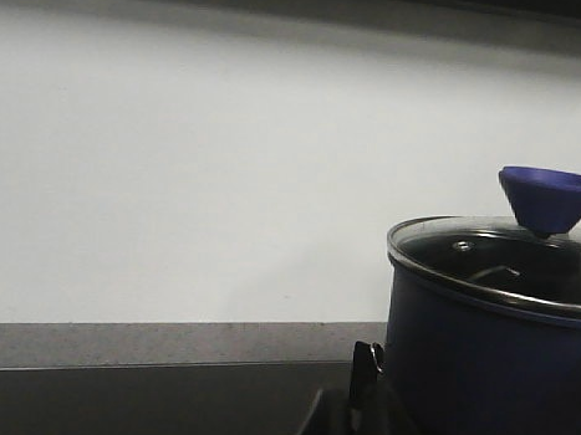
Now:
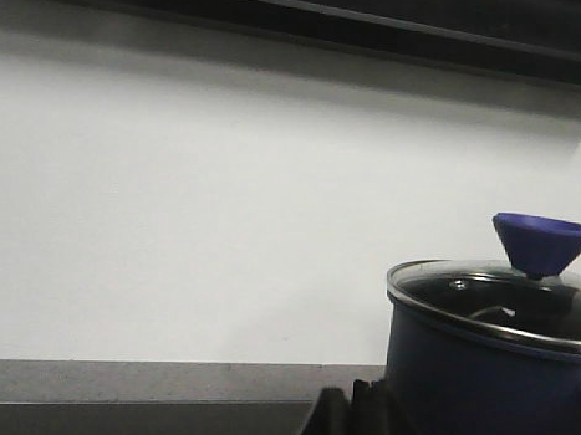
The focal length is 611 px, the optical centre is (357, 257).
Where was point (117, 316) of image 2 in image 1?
[114, 277]
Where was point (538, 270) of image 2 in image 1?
[545, 229]
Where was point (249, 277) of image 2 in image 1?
[247, 235]
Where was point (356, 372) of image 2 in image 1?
[358, 329]
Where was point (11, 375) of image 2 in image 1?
[10, 340]
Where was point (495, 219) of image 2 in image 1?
[501, 174]
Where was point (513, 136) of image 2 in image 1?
[520, 78]
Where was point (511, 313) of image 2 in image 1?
[517, 273]
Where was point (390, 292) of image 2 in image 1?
[390, 254]
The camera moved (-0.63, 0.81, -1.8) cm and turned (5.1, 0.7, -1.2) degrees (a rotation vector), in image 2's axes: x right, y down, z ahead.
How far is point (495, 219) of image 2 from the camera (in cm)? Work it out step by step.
In image 1: (501, 174)
Lens distortion: small
With the camera's turn undone = (501, 174) rotated by (-5.1, -0.7, 1.2) degrees = (493, 232)
Disparity in y = 232 - 219 = 13 px
Pixels from centre = 232 - 257 = -25 px
Depth = (focal length · move down - pixels from centre · move ahead) / disparity = (611 · 0.81 - (-25) · (-1.8)) / 13 = (494.91 - 45) / 13 = 449.91 / 13 = 34.6 cm
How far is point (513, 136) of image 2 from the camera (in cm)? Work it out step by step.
In image 1: (520, 78)
Lens distortion: small
With the camera's turn undone = (520, 78) rotated by (-5.1, -0.7, 1.2) degrees = (512, 139)
Disparity in y = 139 - 136 = 3 px, too small to triangulate
Depth by eye ≈ 61.5 cm
